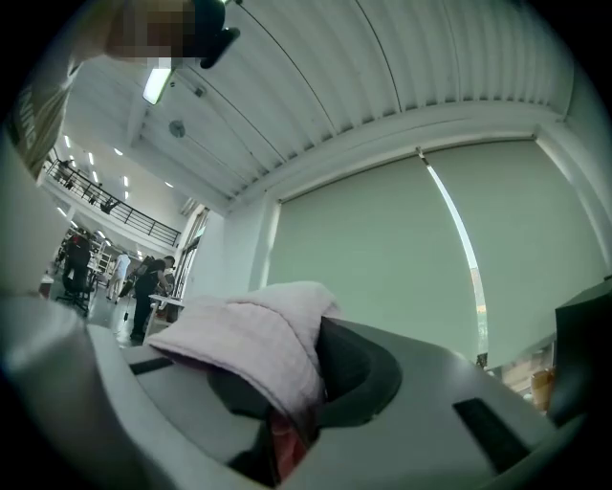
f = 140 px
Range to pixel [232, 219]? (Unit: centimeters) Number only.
225.0

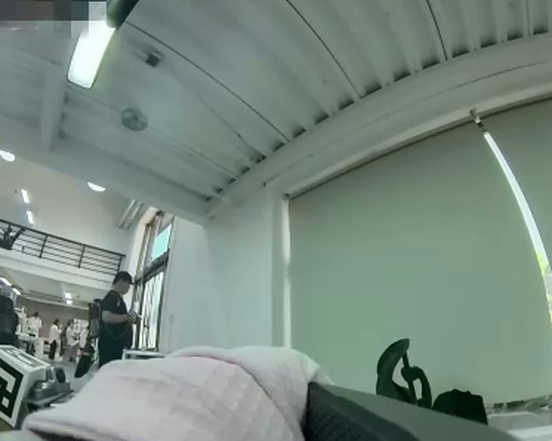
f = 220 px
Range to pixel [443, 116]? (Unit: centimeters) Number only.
140.4

